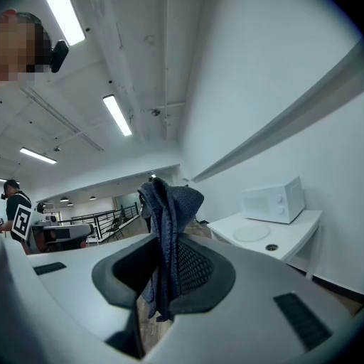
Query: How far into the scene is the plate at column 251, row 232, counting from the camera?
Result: 0.64 metres.
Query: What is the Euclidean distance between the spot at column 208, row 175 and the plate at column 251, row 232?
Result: 2.03 metres.
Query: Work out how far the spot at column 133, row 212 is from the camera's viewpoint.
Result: 5.46 metres.
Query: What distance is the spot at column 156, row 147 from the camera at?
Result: 3.70 metres.
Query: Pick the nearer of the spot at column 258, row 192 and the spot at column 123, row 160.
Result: The spot at column 258, row 192.
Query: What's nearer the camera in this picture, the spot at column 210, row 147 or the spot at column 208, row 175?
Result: The spot at column 210, row 147.
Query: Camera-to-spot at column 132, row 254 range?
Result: 0.06 metres.
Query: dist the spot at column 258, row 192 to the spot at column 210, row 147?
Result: 1.29 metres.
